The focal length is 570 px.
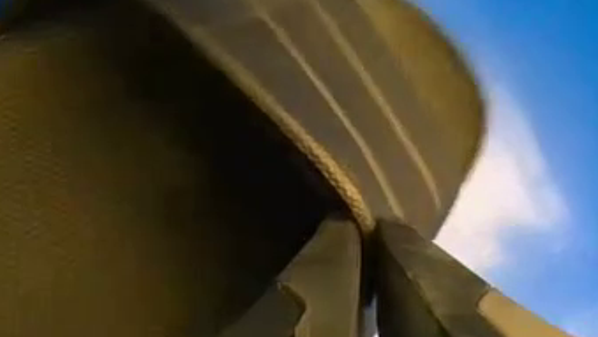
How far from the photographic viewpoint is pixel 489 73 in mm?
219

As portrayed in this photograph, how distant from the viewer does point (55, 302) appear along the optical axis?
0.12 m

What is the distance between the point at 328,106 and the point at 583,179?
0.504ft

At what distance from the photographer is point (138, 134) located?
0.436ft

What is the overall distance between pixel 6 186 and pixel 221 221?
4.6cm

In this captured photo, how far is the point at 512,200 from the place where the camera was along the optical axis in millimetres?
214

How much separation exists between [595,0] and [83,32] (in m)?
0.21

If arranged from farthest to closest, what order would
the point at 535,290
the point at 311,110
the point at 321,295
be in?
the point at 535,290, the point at 311,110, the point at 321,295

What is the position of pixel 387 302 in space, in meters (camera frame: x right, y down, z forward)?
(0.013, 0.020, 0.085)

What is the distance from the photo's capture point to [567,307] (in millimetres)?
212

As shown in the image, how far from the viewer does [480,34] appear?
219 millimetres

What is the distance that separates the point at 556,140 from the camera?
22.4cm

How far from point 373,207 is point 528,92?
0.14 meters

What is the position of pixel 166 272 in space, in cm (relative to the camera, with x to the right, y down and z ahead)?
(-2.9, 2.3, 12.9)

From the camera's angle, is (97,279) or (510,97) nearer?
(97,279)

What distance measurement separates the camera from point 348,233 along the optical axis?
95mm

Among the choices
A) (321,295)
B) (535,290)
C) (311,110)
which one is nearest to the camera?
(321,295)

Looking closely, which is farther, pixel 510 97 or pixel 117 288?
pixel 510 97

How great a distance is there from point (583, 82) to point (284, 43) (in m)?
0.17

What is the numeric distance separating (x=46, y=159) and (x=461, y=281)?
93 millimetres

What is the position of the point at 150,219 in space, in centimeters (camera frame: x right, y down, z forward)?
(-3.3, 1.1, 13.0)

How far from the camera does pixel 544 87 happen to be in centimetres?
22.6
